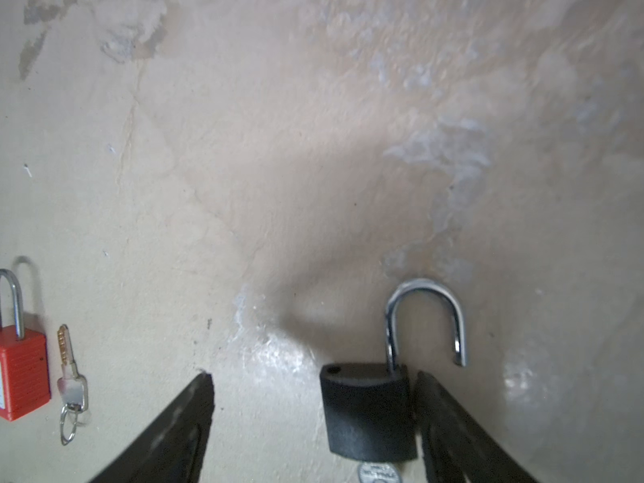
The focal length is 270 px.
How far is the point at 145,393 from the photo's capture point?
0.150 meters

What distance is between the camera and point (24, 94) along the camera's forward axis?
158mm

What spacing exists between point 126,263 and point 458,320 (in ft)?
0.527

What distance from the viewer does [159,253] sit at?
0.136 meters

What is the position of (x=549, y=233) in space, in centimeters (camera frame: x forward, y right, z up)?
(8.4, 6.9, 0.2)

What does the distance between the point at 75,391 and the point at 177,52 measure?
19.8 cm

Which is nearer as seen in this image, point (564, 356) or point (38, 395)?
point (564, 356)

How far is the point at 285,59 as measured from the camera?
10.5 cm

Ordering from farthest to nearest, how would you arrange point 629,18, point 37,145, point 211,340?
1. point 37,145
2. point 211,340
3. point 629,18

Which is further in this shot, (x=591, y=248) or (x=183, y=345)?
(x=183, y=345)

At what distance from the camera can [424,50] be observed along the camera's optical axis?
0.089 metres

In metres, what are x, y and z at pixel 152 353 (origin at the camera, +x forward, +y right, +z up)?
(0.145, -0.092, -0.056)

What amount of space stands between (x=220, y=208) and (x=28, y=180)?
0.149 meters

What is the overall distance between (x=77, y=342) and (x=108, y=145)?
0.117 meters

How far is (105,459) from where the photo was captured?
0.553 ft

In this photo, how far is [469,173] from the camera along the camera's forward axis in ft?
0.292

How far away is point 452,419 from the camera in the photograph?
0.240 ft

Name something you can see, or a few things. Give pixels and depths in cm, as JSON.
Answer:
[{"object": "worktop", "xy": [309, 188], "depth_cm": 10.7}, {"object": "black padlock", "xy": [367, 411], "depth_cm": 9.3}]
